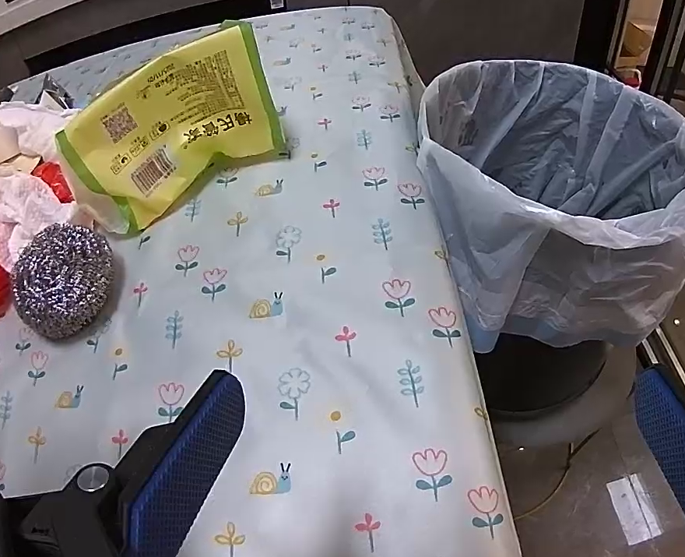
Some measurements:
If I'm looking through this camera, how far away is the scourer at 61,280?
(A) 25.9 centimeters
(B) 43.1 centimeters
A
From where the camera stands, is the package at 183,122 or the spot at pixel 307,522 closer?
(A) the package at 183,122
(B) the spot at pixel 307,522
B
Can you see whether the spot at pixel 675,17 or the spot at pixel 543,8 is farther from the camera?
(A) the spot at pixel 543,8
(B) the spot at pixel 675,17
A
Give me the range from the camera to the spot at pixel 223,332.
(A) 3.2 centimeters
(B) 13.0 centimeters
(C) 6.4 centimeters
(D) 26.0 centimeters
D
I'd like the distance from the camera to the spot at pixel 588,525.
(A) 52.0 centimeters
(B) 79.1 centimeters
B
